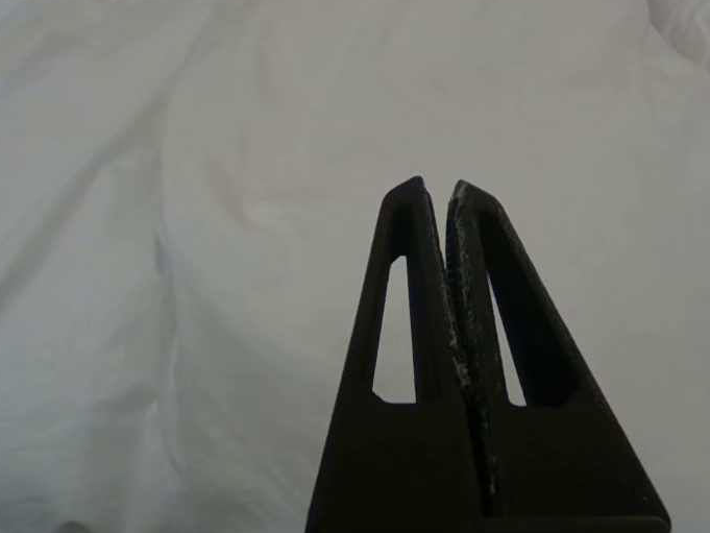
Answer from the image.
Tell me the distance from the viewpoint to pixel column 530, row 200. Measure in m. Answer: 0.353 metres
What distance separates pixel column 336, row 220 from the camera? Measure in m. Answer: 0.339 metres
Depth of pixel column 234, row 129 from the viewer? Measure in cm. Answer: 37.7 centimetres
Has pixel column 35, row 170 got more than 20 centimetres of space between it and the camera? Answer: yep
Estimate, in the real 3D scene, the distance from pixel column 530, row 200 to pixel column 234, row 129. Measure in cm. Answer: 16.8 centimetres
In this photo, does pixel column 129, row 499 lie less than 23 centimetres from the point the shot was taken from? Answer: nope
